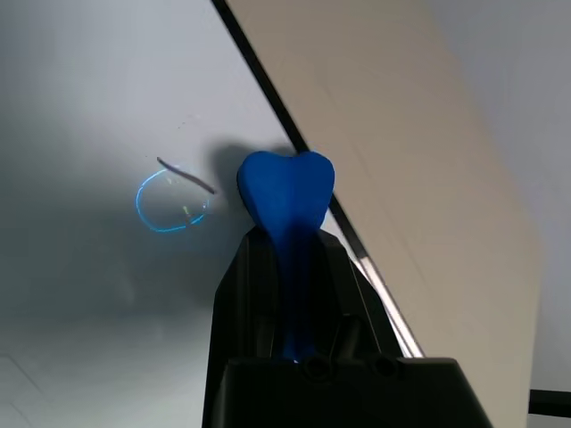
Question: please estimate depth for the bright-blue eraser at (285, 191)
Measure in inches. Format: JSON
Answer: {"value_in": 5.0}

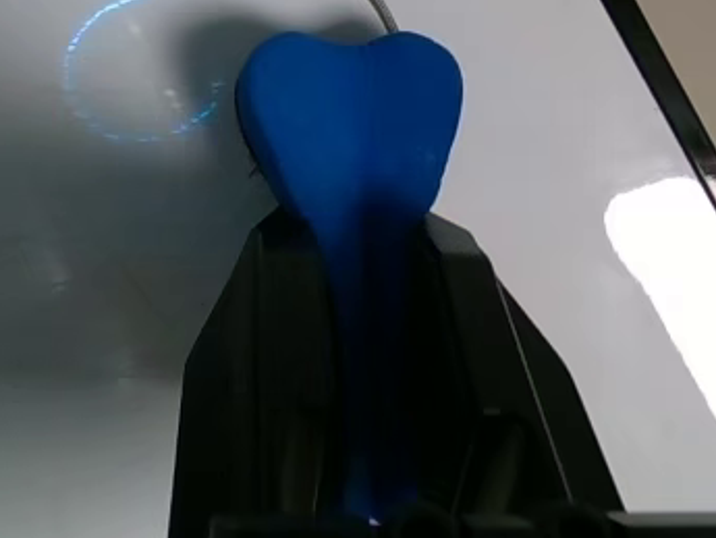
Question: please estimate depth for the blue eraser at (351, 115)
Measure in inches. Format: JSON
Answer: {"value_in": 4.9}

